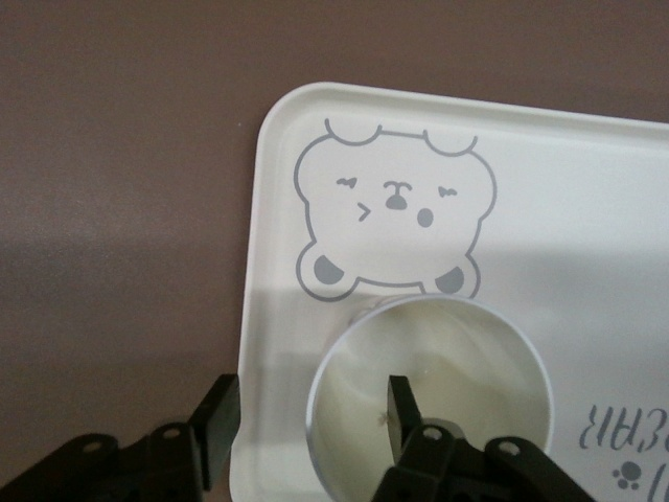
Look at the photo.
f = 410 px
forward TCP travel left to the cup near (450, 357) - 0.027 m
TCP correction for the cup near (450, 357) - 0.063 m right, 0.012 m up
